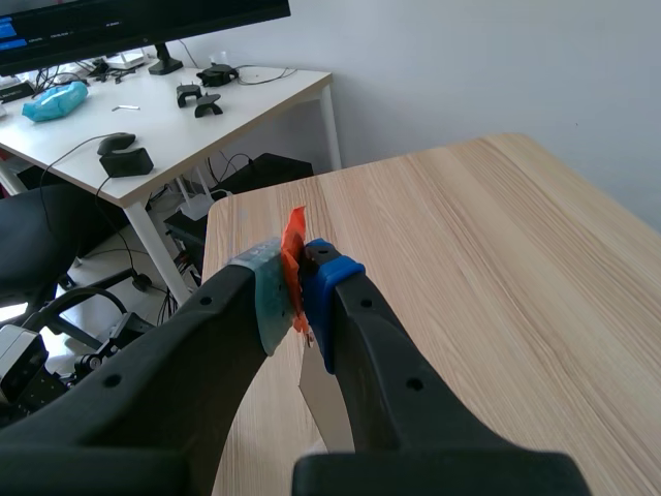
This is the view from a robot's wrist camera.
sensor-to-spot at pixel <53, 362> distance (cm): 143.6
sensor-to-spot at pixel <501, 331> distance (cm): 43.7
sensor-to-spot at pixel <628, 129> distance (cm): 78.3
